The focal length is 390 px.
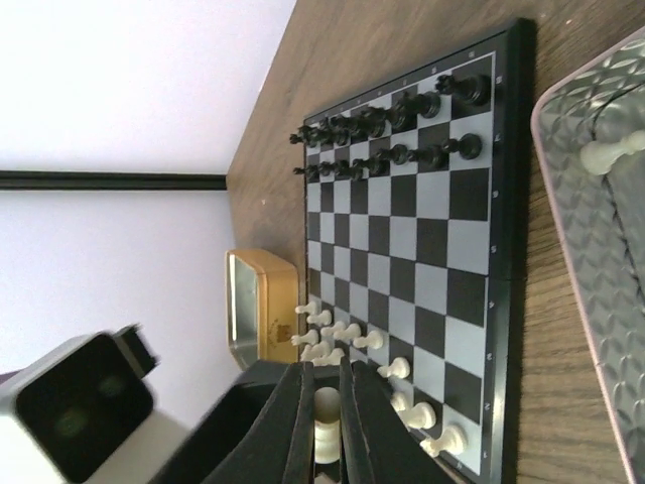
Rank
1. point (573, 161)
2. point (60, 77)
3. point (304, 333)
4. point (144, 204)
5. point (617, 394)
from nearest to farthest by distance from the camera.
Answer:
point (617, 394) < point (573, 161) < point (304, 333) < point (60, 77) < point (144, 204)

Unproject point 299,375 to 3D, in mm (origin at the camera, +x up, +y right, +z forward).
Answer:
(-28, -4, 83)

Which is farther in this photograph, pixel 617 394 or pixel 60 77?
pixel 60 77

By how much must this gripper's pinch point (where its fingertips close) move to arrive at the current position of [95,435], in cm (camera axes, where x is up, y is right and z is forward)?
(-3.8, -8.6, 5.1)

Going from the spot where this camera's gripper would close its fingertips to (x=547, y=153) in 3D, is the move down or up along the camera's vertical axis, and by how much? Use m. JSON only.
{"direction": "up", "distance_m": 0.072}

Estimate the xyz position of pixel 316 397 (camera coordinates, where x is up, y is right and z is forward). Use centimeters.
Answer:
(-3.8, -0.1, 9.6)

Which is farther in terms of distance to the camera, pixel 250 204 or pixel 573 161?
pixel 250 204

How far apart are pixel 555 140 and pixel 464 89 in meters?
0.074

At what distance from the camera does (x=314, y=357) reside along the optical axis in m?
0.417

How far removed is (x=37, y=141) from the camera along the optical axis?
2.250 feet

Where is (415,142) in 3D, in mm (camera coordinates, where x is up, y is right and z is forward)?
(71, 68, 282)

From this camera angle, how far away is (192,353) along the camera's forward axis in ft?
2.569

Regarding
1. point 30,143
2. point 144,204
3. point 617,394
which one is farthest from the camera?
point 144,204

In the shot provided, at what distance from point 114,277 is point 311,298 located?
511 mm

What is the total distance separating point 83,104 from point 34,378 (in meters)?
0.629

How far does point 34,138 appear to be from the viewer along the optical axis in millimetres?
676

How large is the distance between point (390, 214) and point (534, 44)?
0.480 feet

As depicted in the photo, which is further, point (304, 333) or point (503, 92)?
point (304, 333)

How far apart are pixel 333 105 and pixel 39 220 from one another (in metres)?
0.681

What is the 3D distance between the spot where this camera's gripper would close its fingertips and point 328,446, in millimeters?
17

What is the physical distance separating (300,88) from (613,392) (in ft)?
1.470

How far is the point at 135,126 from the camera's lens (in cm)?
70.3

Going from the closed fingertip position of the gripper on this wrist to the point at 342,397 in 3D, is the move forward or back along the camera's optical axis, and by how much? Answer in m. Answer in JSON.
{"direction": "back", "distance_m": 0.018}

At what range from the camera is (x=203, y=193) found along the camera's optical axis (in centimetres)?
92.0

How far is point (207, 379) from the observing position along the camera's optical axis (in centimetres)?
77.5

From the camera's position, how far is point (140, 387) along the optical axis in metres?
0.166

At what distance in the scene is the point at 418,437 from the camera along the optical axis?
11.75 inches
